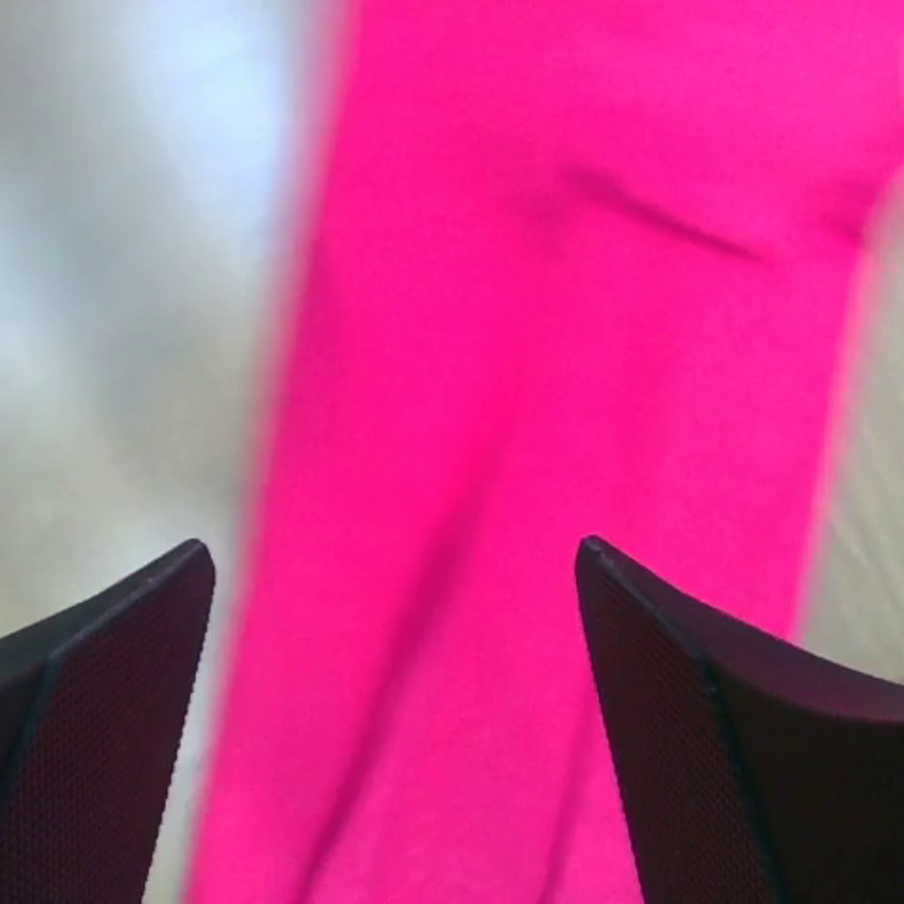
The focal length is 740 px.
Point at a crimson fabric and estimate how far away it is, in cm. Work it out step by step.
Position in the image: (575, 315)
Endpoints: (278, 396), (818, 503)
Size in the image = √((818 − 278)² + (503 − 396)²) = 550 px
True size ≈ 23.3 cm
Distance from the camera = focal length × true size / size in the image = 740 × 23.3 / 550 = 31.3 cm
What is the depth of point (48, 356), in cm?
27.1
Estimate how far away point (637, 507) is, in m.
0.31
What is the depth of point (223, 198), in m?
0.27
